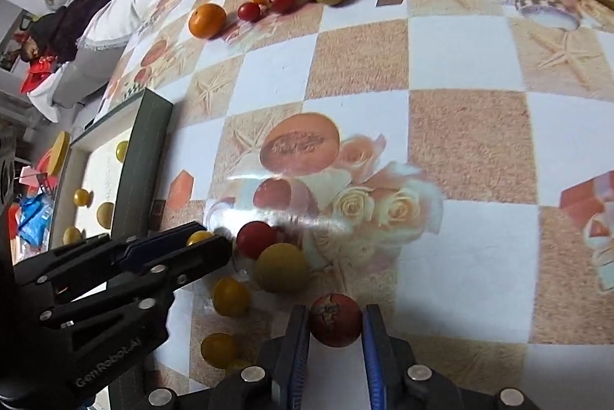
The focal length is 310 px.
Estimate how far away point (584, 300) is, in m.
0.10
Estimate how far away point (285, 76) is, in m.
0.19
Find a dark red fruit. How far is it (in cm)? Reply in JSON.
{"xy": [247, 11], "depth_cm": 20.8}
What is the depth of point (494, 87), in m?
0.14
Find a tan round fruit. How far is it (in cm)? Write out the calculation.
Pixel: (281, 267)
Endpoints: (254, 268), (308, 268)
Apparent size = 308 − 254 = 54 px
True size ≈ 2.7 cm
Distance from the camera = focal length × true size / apparent size = 310 × 2.7 / 54 = 15.5 cm
